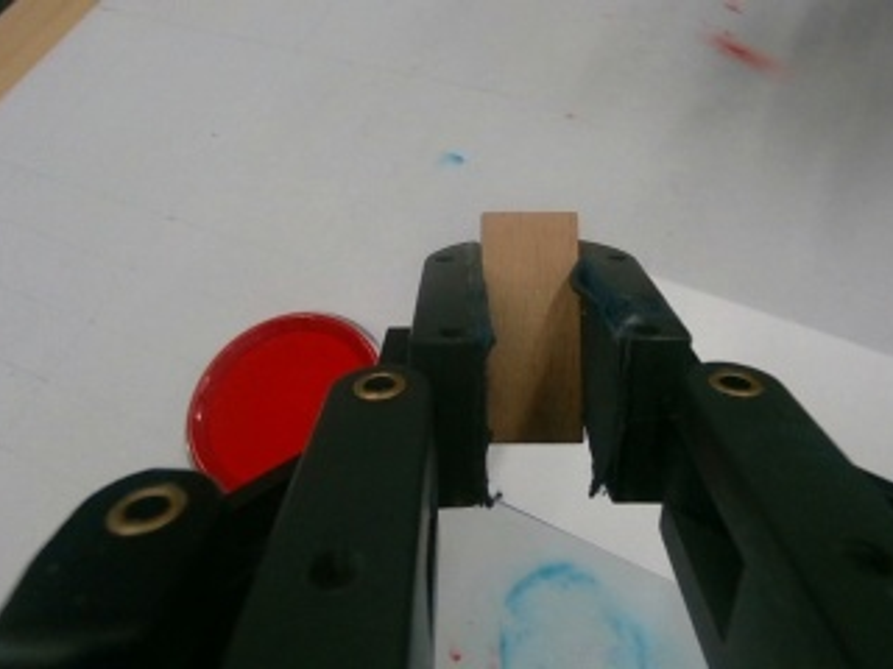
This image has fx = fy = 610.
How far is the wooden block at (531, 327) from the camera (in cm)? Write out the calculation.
Physical span: about 3.9 cm
Edges: (529, 212), (534, 440)
Span in the image = sqrt((534 - 529)^2 + (440 - 212)^2) = 228 px
Depth = focal length * physical span / span in the image = 610 * 3.9 / 228 = 10.4 cm
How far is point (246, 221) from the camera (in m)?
0.282
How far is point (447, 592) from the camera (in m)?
0.202
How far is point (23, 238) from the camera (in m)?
0.294
